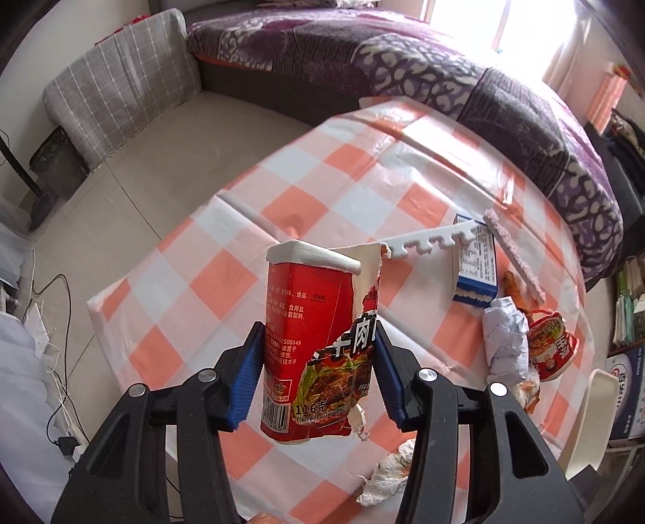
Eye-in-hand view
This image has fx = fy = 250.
**If the white comb-like clip is the reference, is the red snack wrapper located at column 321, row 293 closer to the camera or farther away?**
closer

**Is the red snack wrapper found to the left or right of the blue-and-white box located at column 473, row 260 in this wrist-cam image?**
left

**Hey, quick question: would the red snack wrapper be too wide for the gripper if the fingers open to 0.08 metres?**
No.

**If the gripper picked up the blue-and-white box located at column 473, row 260, would it bring it closer to the camera or farther from the camera to place it at the red snack wrapper?**
closer

